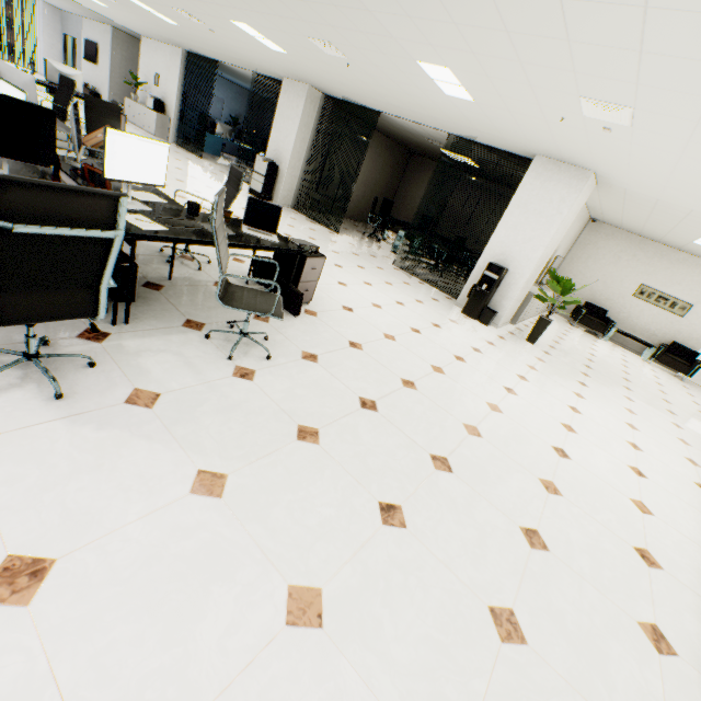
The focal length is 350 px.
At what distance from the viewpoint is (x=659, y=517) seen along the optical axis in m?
3.18

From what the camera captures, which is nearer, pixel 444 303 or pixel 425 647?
pixel 425 647

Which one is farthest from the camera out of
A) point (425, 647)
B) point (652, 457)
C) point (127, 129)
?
point (127, 129)

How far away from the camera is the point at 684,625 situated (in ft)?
7.18

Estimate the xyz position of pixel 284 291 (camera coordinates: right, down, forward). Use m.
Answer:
(-0.75, -0.67, 3.99)

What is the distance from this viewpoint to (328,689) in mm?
1300

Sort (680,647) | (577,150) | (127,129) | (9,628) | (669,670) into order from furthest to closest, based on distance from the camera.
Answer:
(127,129)
(577,150)
(680,647)
(669,670)
(9,628)

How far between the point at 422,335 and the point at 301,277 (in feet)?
6.53

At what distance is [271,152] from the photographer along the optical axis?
997 centimetres

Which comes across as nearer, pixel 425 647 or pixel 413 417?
pixel 425 647

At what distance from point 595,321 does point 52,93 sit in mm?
16517

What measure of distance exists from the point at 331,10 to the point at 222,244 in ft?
10.9

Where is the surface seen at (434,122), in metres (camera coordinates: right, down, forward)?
(1.69, -4.61, 7.08)

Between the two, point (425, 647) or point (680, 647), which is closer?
point (425, 647)

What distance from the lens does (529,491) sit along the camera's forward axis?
2799 millimetres

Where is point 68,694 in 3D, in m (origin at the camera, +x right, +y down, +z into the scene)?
(-0.86, 1.05, 1.07)

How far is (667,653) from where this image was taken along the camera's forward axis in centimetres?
197

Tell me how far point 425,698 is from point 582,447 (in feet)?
10.9

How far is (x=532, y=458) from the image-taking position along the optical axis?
3.25 m

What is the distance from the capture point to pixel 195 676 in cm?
120

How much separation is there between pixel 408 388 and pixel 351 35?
441cm

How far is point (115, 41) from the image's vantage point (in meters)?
14.8

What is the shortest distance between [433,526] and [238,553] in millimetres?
1161
